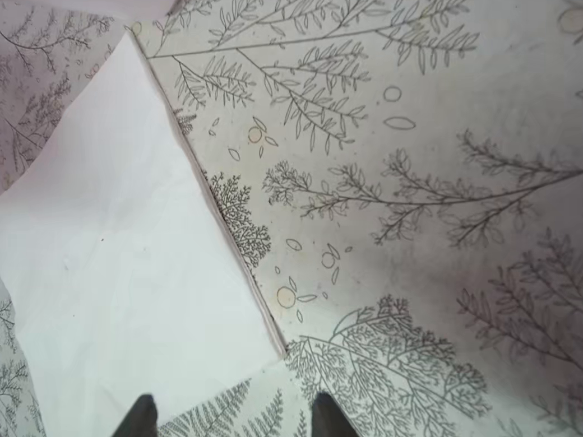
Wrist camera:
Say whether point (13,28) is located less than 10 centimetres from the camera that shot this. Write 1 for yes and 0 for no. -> 0
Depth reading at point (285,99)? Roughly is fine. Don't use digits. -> Seventeen centimetres.
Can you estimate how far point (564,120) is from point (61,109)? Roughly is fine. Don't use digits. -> Twenty-seven centimetres.
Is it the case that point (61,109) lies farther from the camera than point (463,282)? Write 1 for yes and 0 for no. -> 1
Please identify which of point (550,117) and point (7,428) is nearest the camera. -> Point (550,117).
